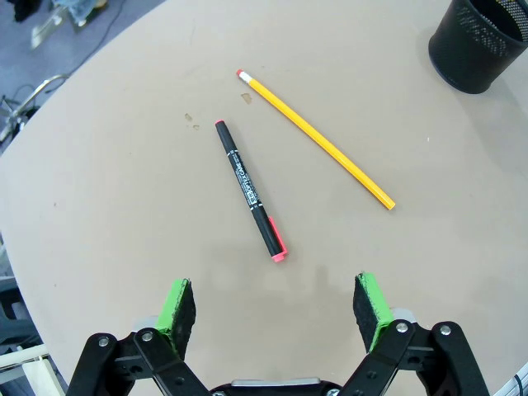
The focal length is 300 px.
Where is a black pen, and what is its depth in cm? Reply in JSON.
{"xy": [248, 190], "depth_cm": 24.8}
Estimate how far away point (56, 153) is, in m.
0.30
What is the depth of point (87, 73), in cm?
30.4
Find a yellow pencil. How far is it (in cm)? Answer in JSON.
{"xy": [318, 140], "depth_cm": 24.8}
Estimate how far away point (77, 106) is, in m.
0.30
